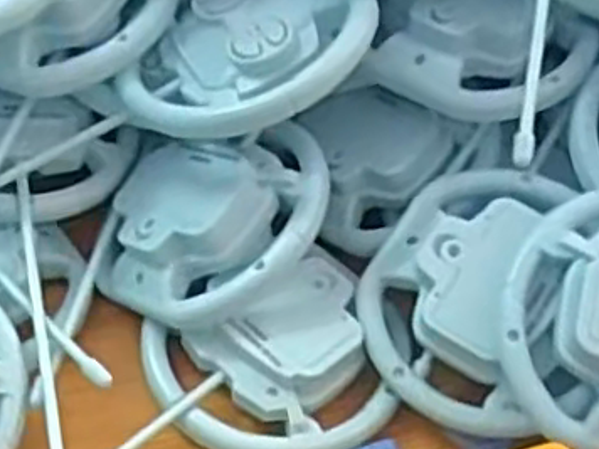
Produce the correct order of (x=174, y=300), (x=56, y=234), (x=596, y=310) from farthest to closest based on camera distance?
(x=56, y=234) → (x=174, y=300) → (x=596, y=310)

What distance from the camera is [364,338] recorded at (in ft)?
1.25

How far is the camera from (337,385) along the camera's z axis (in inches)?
14.71

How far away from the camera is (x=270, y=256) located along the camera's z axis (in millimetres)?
366

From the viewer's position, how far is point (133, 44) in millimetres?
387

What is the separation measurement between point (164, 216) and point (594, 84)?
17.9 centimetres

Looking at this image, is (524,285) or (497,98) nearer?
(524,285)

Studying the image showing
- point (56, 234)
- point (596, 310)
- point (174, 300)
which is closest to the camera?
point (596, 310)

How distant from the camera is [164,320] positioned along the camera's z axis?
1.245 feet

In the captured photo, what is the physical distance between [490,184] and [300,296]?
8.9 centimetres

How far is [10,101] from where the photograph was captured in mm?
397

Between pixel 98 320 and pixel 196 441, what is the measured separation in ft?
0.24

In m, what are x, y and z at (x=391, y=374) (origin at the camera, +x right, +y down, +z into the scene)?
(0.034, 0.056, 0.372)

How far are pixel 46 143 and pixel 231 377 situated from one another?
124 millimetres

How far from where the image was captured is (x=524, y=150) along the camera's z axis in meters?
0.36

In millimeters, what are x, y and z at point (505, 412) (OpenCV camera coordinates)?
(75, 69, 361)

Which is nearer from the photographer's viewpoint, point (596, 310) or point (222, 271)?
point (596, 310)

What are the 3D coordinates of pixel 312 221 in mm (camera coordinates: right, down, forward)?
(5, -1, 375)

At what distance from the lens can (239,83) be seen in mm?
374

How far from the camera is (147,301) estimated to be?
38.5cm

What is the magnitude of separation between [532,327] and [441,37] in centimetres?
12.1

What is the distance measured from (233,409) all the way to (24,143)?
13.7 centimetres
